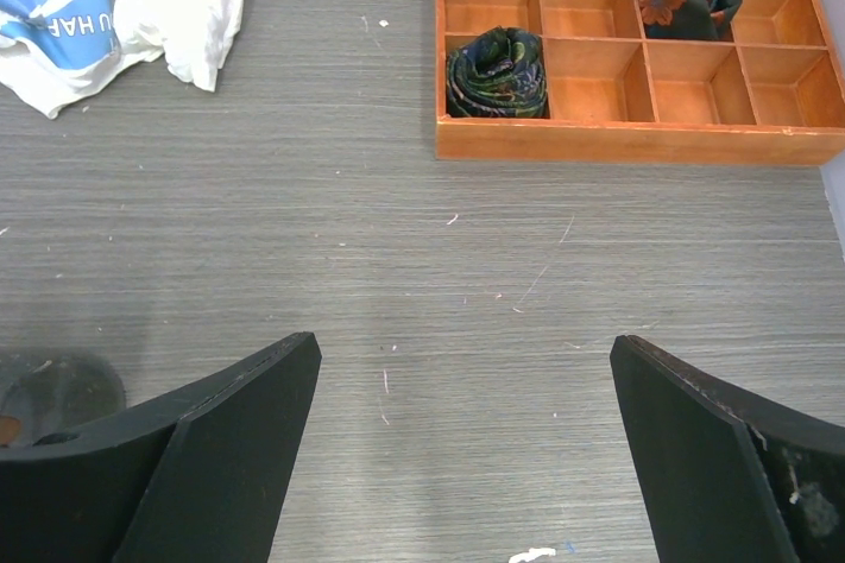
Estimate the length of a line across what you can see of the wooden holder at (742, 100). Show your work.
Actual size ≈ 34.7 cm
Opposite edges: (436, 78), (844, 78)
Apparent size = 844 − 436 = 408 px
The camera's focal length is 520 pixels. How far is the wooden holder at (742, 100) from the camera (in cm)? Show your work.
Depth = focal length × actual size ÷ apparent size = 520 × 34.7 ÷ 408 = 44.2 cm
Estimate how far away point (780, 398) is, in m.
0.384
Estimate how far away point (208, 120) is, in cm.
42.4
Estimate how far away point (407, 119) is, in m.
0.440
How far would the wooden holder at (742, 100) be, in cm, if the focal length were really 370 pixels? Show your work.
Depth = focal length × actual size ÷ apparent size = 370 × 34.7 ÷ 408 = 31.5 cm
